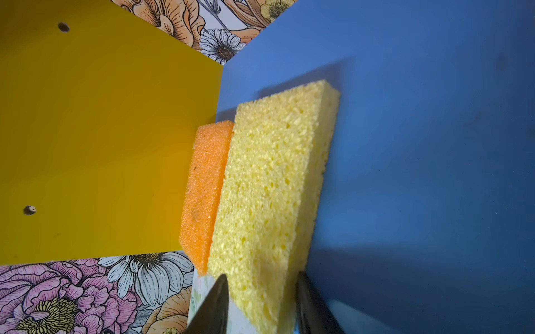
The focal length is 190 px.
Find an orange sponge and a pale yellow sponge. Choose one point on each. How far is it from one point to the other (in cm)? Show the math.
Orange sponge: at (214, 135), depth ≈ 16.0 cm
Pale yellow sponge: at (285, 124), depth ≈ 10.0 cm
Offset in the image plane ≈ 5.4 cm
Depth offset = 16.0 − 10.0 = 6.0 cm
Straight-line distance = √(offset in the image plane² + depth offset²) = √(5.4² + 6.0²) = 8.1 cm
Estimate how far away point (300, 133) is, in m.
0.09
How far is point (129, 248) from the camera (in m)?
0.17
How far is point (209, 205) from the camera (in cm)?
15.2
